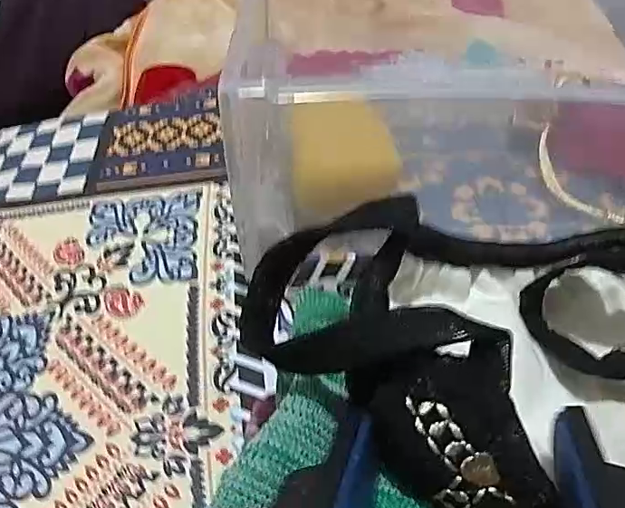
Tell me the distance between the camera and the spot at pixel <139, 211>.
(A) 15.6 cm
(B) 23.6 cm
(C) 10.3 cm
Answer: (B) 23.6 cm
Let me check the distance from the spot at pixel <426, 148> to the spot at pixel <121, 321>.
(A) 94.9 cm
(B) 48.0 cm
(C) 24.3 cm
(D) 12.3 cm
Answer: (D) 12.3 cm
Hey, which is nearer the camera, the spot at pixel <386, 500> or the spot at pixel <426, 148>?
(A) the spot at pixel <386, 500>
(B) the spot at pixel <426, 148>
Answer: (A) the spot at pixel <386, 500>
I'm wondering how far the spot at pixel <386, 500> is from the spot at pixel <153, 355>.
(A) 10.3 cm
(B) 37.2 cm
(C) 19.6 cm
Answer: (A) 10.3 cm
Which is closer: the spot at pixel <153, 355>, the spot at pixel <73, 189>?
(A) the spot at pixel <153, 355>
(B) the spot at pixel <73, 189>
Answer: (A) the spot at pixel <153, 355>
